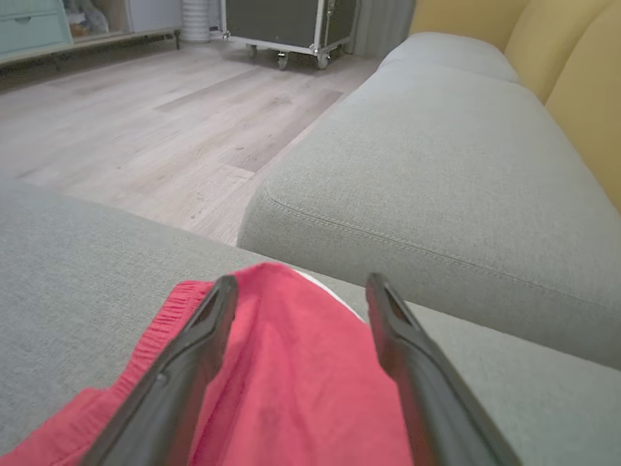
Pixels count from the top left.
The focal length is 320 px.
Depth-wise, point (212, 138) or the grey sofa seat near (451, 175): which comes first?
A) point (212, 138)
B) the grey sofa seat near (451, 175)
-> B)
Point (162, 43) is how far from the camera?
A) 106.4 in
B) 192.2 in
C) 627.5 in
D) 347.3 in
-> A)
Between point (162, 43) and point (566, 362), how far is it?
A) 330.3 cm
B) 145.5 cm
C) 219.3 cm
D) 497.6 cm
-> A)
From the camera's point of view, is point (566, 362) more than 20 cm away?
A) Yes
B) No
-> A)
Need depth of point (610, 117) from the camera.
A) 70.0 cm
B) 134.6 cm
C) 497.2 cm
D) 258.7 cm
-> A)
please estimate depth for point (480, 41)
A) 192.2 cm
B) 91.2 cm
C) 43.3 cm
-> A)
